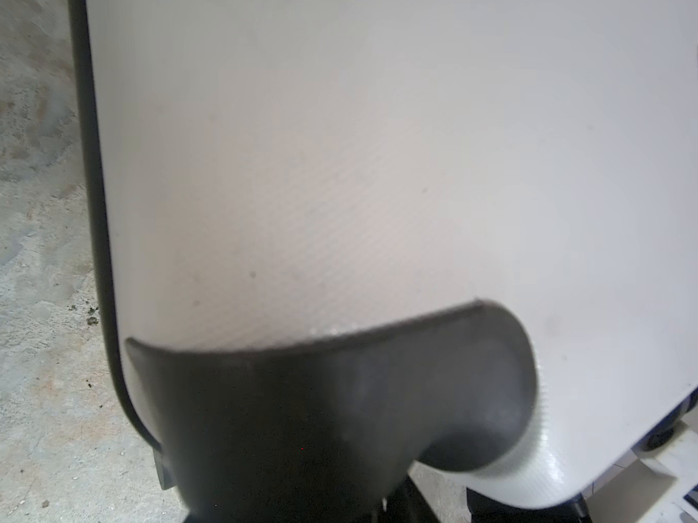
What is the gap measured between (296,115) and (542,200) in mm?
58

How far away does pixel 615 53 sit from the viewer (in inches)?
4.12

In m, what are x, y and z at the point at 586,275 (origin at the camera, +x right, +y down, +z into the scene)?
(0.056, 0.003, 0.091)

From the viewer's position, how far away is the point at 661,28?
12.4cm

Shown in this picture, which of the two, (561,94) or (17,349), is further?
(17,349)

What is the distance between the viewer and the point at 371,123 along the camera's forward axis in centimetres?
5.8

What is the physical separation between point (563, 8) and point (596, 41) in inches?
0.60

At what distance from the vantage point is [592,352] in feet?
0.299

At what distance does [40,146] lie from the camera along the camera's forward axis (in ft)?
0.623

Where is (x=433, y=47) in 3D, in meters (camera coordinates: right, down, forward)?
(0.014, -0.036, 0.067)

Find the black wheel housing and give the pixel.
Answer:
(309,409)

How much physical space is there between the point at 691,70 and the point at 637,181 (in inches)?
2.35

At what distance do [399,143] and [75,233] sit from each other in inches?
8.98

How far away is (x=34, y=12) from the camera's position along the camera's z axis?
0.191 m

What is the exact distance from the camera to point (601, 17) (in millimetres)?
101

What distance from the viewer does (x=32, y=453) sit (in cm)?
18.2

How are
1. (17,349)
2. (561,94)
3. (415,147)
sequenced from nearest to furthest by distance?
1. (415,147)
2. (561,94)
3. (17,349)

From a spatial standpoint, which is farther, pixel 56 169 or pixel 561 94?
pixel 56 169
